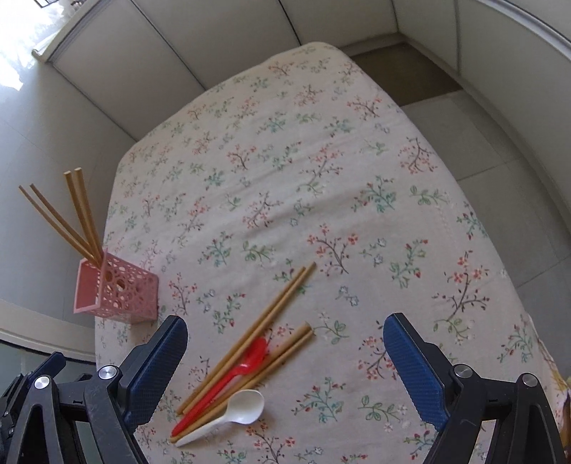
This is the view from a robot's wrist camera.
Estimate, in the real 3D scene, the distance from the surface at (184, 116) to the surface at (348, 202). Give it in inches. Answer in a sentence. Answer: The surface at (184, 116) and the surface at (348, 202) sit about 16.8 inches from each other.
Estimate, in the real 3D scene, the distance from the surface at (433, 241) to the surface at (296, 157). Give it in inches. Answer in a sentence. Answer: The surface at (433, 241) and the surface at (296, 157) sit about 7.8 inches from each other.
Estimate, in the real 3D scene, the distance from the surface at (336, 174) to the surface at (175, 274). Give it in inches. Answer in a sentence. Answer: The surface at (336, 174) and the surface at (175, 274) sit about 9.5 inches from each other.
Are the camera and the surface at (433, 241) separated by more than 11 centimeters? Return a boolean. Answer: true
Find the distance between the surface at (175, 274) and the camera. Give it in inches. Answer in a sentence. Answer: The surface at (175, 274) sits 13.1 inches from the camera.
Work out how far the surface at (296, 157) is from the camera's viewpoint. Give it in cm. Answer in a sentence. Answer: Seen from the camera, the surface at (296, 157) lies at a depth of 33.5 centimeters.
